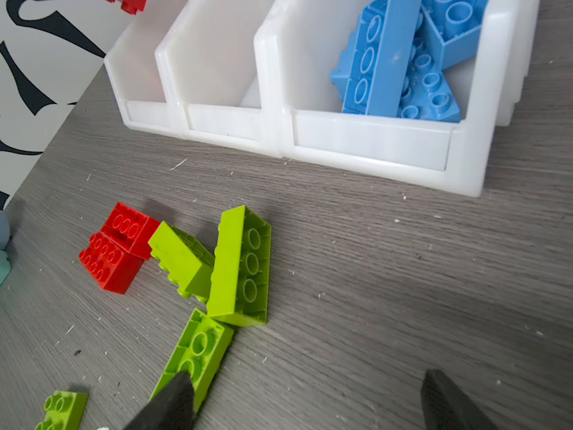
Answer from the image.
Q1. Trimming the picture strip by strip from its top, does the blue brick at pixel (387,20) survive longer than the green brick at pixel (201,347)?
A1. no

Q2. On a round trip from its current spot to the blue brick at pixel (387,20) and back, does the gripper's outbound leg head left in the camera view?
A2. no

Q3. Is the list [the blue brick at pixel (387,20), the green brick at pixel (201,347)] already sorted by image x from largest to smallest, with x growing rightward?
A3. yes

